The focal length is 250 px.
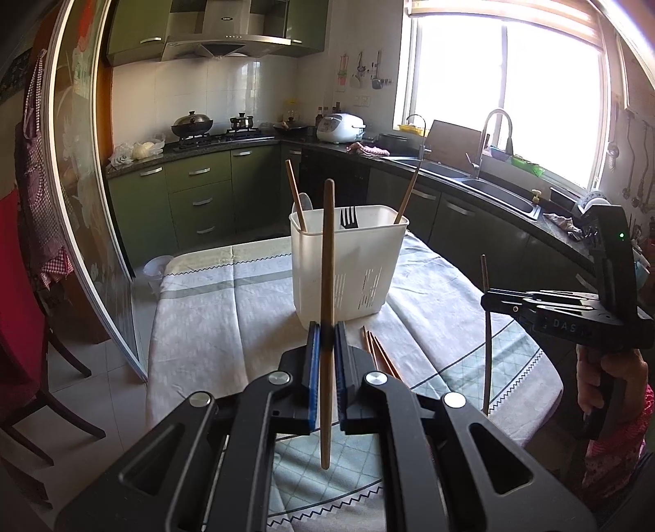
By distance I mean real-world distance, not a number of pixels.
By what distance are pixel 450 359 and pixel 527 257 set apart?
69.4 cm

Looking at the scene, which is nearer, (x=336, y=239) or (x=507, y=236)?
(x=336, y=239)

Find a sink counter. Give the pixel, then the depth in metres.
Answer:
(471, 176), 1.137 metres

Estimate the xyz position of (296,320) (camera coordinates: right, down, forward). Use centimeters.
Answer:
(-4.4, 7.8, 37.2)

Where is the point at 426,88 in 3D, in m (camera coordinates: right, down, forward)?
(0.707, -1.261, 1.334)

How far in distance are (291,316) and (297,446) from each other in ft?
0.655

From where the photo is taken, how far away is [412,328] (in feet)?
1.207

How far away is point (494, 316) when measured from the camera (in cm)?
39.6

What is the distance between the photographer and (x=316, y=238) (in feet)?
0.870

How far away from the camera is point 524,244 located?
27.61 inches

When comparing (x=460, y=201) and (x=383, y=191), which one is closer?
(x=460, y=201)

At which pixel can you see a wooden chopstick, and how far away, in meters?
(326, 266), 0.120 meters

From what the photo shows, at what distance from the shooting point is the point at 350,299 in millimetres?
348

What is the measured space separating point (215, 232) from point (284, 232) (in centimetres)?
56.7

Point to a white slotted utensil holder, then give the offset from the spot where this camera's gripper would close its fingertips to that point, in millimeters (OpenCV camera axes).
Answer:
[348,262], offset (28, -42, 173)

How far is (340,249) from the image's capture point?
11.28 inches

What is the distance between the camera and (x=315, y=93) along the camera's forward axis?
1.878 metres

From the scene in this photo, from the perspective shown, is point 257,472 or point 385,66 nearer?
point 257,472

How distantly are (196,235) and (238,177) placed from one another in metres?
0.520

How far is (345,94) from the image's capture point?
1722 millimetres

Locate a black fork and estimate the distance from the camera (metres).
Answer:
(349, 218), 0.339 metres
